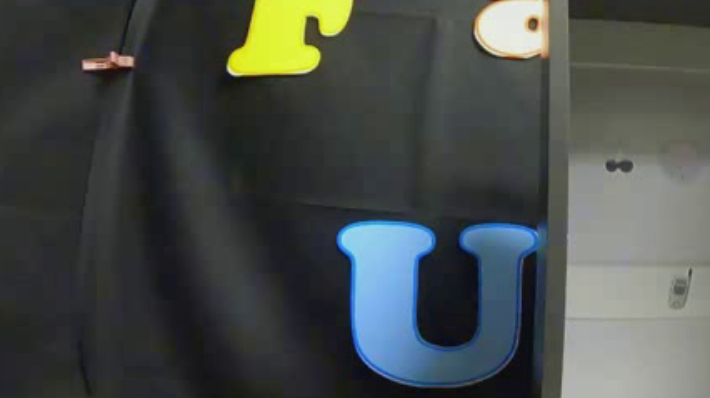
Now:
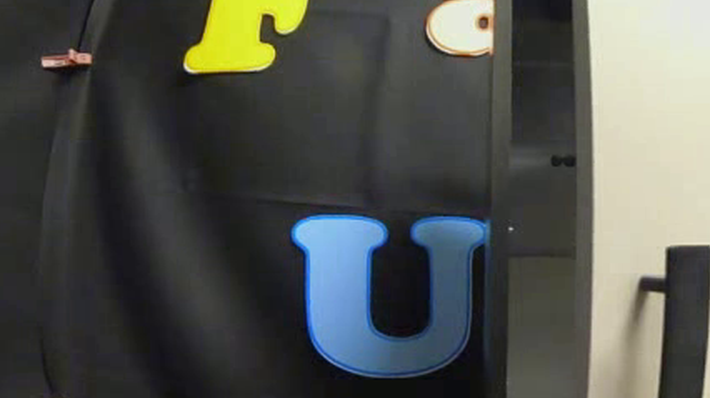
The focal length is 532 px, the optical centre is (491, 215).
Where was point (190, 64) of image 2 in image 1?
[234, 67]
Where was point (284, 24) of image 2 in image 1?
[328, 26]
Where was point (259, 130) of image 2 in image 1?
[304, 134]
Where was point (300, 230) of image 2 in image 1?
[346, 236]
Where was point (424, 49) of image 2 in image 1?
[472, 51]
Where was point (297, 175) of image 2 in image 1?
[343, 180]
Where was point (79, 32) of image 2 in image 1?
[120, 35]
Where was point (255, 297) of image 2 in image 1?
[300, 303]
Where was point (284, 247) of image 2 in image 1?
[329, 253]
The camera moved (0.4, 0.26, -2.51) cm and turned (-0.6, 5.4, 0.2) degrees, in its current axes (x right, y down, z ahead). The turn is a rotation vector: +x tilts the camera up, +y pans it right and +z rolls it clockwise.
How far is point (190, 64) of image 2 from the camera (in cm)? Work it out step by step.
Match in image 1: (234, 67)
Lens distortion: too large to triangulate
Estimated depth ≈ 83.3 cm
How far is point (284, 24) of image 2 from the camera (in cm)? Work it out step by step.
Match in image 1: (328, 26)
Lens distortion: too large to triangulate
Estimated depth ≈ 86.6 cm
